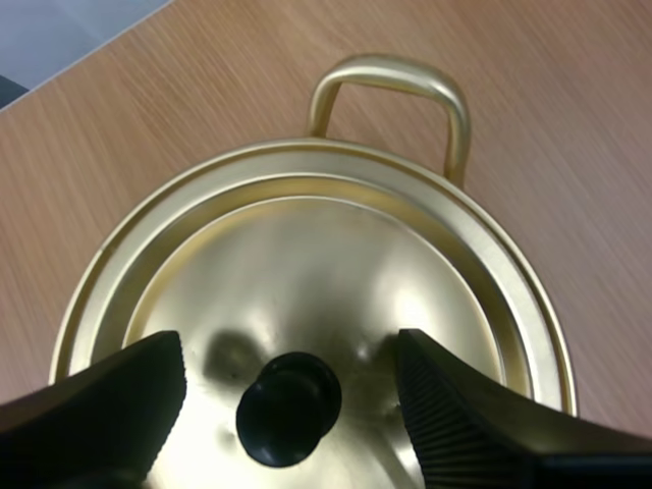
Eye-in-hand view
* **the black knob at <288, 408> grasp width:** 2.2cm
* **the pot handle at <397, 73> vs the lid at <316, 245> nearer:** the pot handle
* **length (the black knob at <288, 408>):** 3.5cm
